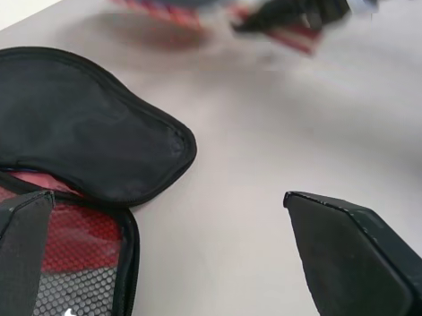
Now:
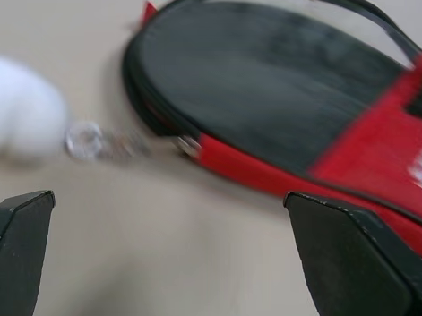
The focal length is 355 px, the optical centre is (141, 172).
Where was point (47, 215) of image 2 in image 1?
on the gripper
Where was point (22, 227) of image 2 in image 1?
on the gripper
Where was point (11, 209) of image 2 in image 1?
on the gripper
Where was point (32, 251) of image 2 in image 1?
on the gripper
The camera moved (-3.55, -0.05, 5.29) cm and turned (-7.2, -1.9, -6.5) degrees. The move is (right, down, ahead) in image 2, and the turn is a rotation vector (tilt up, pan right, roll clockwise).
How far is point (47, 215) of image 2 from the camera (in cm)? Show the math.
In image 1: it moves with the camera, so can't triangulate
Depth ≈ 9.8 cm
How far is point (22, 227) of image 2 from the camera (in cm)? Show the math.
In image 1: it moves with the camera, so can't triangulate
Depth ≈ 7.7 cm
